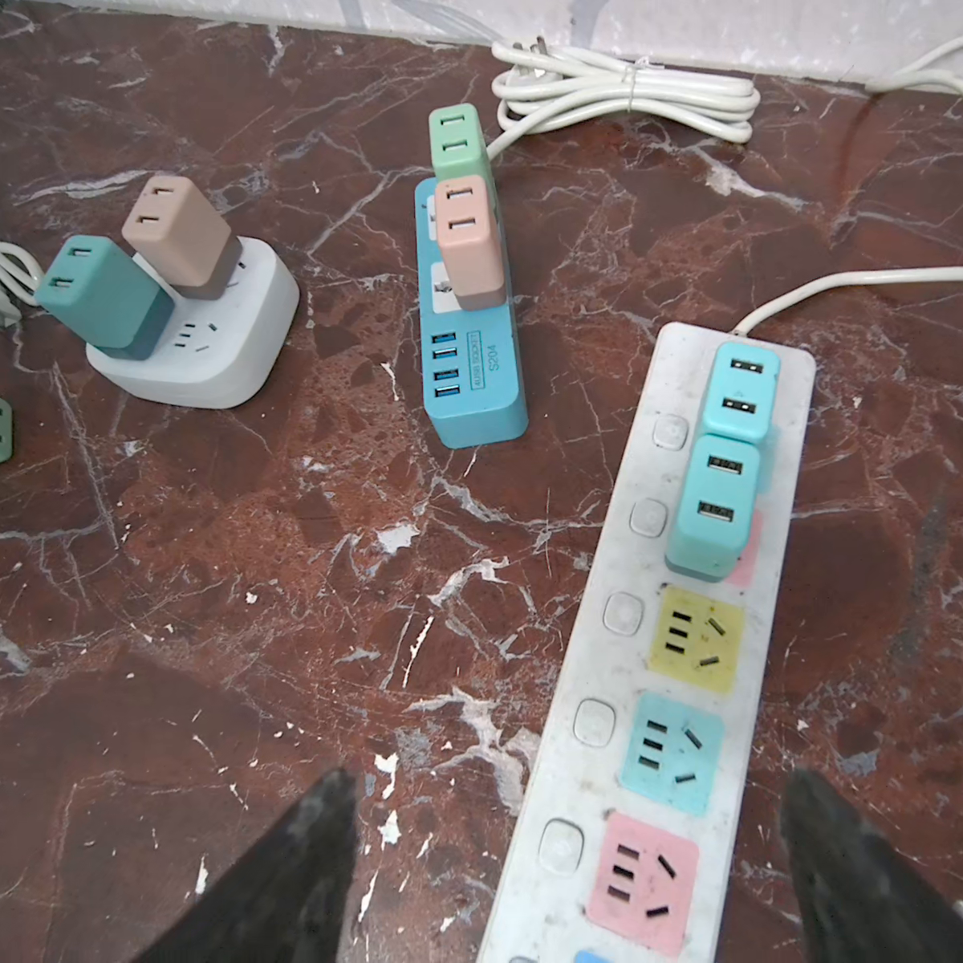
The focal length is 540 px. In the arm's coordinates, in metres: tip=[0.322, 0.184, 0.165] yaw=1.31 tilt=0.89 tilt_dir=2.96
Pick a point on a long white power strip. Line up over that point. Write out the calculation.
Long white power strip: at (605, 667)
Where the gripper would land: (588, 768)
Gap right in the image ≈ 0.007 m
Gap up in the image ≈ 0.035 m
Image right, in the arm's axes = (cos(yaw), sin(yaw)) = (cos(1.31), sin(1.31)) = (0.258, 0.966)
Image up, in the arm's axes = (-sin(yaw), cos(yaw)) = (-0.966, 0.258)
Move = gap right · image right + gap up · image up = 0.007 · (0.258, 0.966) + 0.035 · (-0.966, 0.258) = (-0.032, 0.016) m
Goal = tip + move = (0.322, 0.184) + (-0.032, 0.016) = (0.290, 0.200) m
Length of the move = √((-0.032)² + 0.016²) = 0.036 m
Lined up to begin with (within 0.02 m)? 0.036 ≥ 0.02, so no
